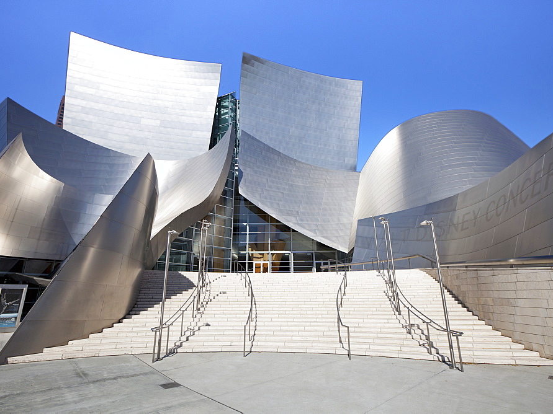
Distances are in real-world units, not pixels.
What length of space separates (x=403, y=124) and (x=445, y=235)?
11.2m

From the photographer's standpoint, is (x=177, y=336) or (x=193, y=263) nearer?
(x=177, y=336)

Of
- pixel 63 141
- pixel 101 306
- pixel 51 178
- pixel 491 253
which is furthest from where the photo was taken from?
pixel 63 141

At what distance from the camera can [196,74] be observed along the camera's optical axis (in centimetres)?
3375

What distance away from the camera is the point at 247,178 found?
1027 inches

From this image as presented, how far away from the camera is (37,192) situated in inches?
600

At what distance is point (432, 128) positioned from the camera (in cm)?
2064

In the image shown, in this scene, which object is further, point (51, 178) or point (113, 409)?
point (51, 178)

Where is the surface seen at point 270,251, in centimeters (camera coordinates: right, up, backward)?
(-51, -367, -2575)

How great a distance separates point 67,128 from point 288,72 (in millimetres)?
24316

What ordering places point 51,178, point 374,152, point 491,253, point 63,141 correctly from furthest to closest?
point 374,152 → point 63,141 → point 51,178 → point 491,253

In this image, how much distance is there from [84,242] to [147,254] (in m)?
4.09

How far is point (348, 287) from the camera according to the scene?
40.9 ft

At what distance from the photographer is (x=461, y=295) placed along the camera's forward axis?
984cm

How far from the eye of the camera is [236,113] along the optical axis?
116ft

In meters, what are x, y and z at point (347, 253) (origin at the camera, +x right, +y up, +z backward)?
(5.71, -3.73, -25.08)

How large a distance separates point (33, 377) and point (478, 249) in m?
13.8

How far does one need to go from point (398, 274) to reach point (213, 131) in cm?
2705

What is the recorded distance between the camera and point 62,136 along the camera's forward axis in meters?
19.0

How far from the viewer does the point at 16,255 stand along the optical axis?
14.0 meters

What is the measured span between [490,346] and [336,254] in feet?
63.9

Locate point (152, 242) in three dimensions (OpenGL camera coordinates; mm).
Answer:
(-5565, -1598, -13922)

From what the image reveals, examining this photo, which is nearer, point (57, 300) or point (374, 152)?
point (57, 300)
